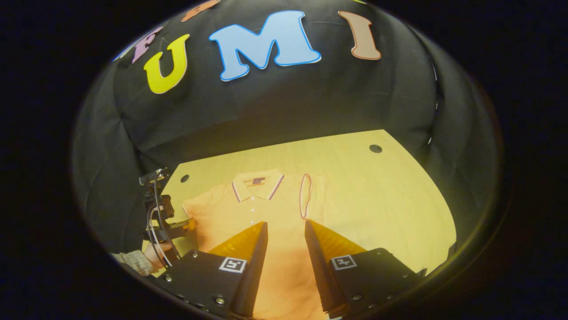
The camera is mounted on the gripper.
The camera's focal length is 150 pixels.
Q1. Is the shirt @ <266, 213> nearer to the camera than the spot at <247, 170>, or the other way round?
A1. The shirt @ <266, 213>, by the look of it.

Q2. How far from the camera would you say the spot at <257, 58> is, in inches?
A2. Roughly 13.9 in.

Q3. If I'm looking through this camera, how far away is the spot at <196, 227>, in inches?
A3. Depth: 13.1 in.

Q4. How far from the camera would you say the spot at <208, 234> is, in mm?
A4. 314 mm.

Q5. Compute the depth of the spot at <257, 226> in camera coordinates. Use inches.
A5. The camera is 5.4 in from the spot at <257, 226>.

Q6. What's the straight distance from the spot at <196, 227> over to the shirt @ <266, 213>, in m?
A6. Just about 0.232 m.

